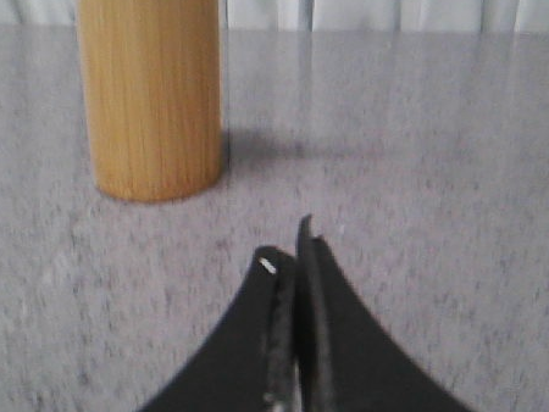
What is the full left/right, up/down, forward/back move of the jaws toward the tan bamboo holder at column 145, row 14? 76 millimetres left, 14 millimetres up, 218 millimetres forward
